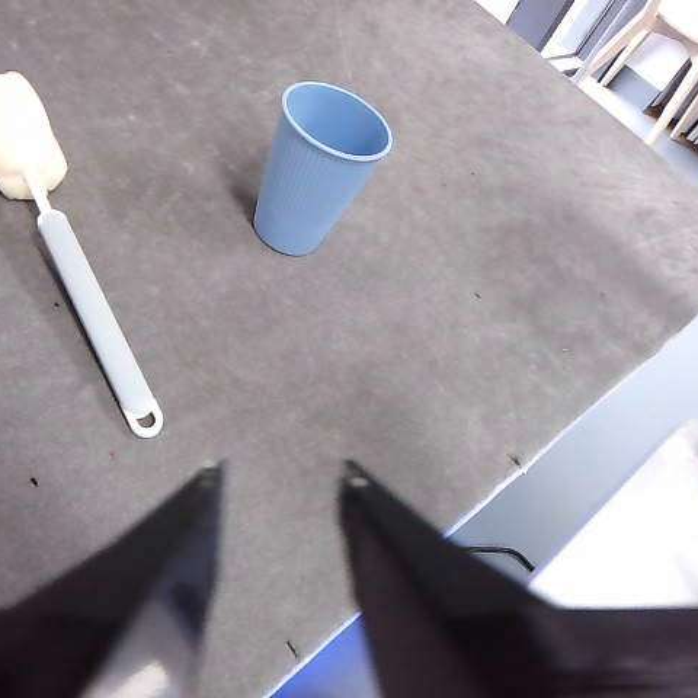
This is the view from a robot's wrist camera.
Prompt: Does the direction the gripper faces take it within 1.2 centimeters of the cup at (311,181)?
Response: No.

